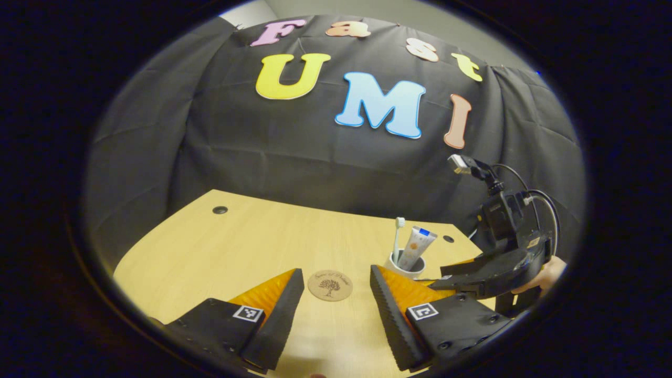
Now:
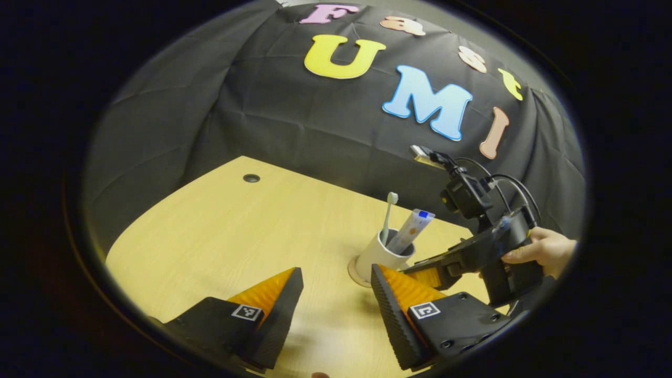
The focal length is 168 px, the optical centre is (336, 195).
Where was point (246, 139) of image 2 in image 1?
[215, 173]
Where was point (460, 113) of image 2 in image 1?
[415, 108]
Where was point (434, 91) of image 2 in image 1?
[385, 92]
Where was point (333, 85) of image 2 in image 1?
[285, 106]
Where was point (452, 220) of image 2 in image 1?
[433, 219]
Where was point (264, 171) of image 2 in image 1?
[231, 202]
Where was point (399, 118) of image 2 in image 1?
[353, 128]
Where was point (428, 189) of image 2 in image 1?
[397, 196]
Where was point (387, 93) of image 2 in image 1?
[338, 104]
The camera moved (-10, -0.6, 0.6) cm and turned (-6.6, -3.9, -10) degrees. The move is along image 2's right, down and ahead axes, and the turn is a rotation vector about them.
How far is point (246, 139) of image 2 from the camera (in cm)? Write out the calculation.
Match in image 1: (215, 173)
Lens distortion: too large to triangulate
Depth by eye ≈ 80.8 cm
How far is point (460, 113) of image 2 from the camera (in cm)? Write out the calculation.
Match in image 1: (415, 108)
Lens distortion: too large to triangulate
Depth by eye ≈ 57.1 cm
